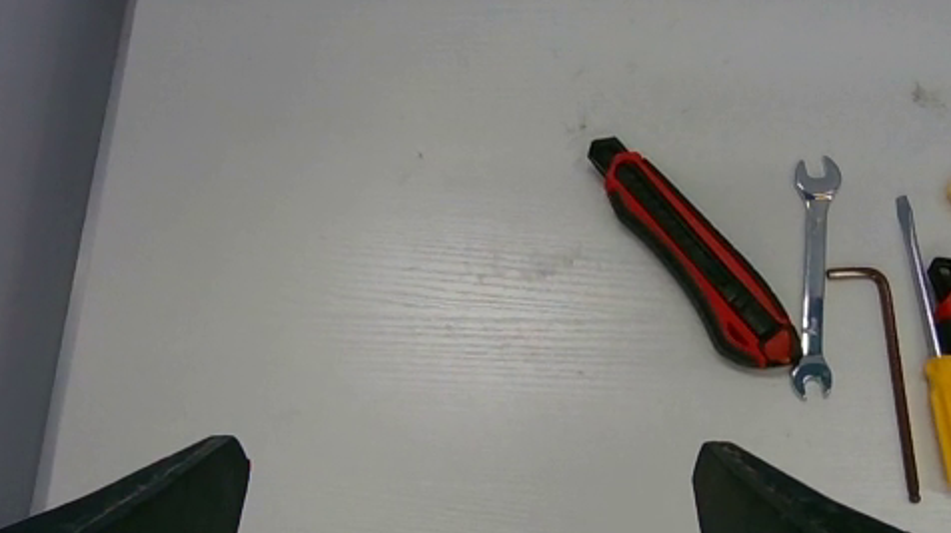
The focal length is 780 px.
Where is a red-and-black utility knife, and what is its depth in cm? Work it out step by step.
Position in the image: (750, 326)
Endpoints: (608, 138), (779, 366)
Size in the image = √((779 − 608)² + (366 − 138)²) = 285 px
Real size ≈ 15.5 cm
Distance = focal length × real size ÷ size in the image = 780 × 15.5 ÷ 285 = 42.4 cm
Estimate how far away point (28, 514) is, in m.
0.451
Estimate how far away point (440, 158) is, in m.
0.454
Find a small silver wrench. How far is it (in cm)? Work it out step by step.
Position in the image: (816, 190)
Endpoints: (814, 380), (818, 178)
Size in the image = √((818 − 814)² + (380 − 178)²) = 202 px
Real size ≈ 11.4 cm
Distance = focal length × real size ÷ size in the image = 780 × 11.4 ÷ 202 = 44.0 cm
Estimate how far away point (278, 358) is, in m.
0.438
